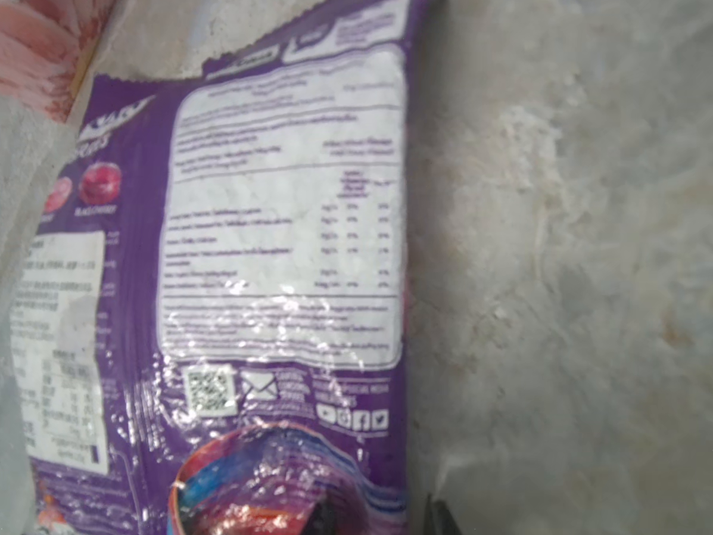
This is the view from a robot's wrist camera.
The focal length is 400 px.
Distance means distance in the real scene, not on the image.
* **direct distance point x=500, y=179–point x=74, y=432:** 12.6 cm.
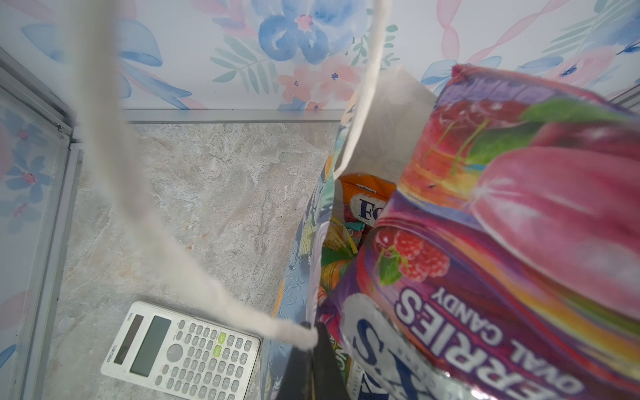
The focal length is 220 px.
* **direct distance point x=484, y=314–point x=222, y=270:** 32.0 cm.
